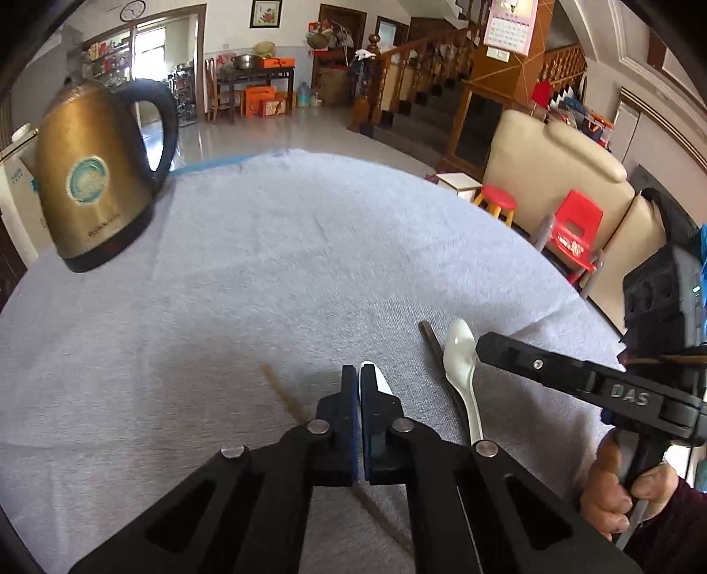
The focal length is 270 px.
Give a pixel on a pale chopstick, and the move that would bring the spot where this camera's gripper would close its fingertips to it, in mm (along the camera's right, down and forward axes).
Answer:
[283,392], offset (-45, 23, 34)

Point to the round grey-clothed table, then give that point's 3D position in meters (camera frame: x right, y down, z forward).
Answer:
[264, 264], at (-0.080, -0.035, 0.235)

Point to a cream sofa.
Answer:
(552, 168)

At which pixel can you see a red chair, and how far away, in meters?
(574,230), 1.116 meters

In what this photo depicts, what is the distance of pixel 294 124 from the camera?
8.734 feet

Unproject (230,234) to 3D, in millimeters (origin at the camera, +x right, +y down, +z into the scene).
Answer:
(-128, -72, 259)

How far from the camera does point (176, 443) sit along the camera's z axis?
0.421 ft

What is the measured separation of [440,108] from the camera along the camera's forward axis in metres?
2.361

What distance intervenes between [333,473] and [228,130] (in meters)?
3.429

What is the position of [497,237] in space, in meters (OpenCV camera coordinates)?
(0.198, -0.090, 0.325)

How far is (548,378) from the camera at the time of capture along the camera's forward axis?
106 mm

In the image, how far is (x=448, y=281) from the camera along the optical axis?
9.94 inches

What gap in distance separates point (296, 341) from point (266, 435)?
70 mm

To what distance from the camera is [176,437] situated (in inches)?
5.13

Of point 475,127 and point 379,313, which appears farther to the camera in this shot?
point 475,127

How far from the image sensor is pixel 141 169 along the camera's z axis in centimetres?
21.3

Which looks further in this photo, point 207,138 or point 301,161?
point 207,138

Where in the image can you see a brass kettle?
[97,176]

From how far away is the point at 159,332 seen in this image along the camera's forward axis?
17.6 cm

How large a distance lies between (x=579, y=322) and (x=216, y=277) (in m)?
0.400

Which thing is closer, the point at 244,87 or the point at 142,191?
the point at 142,191

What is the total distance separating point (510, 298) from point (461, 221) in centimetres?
13.7
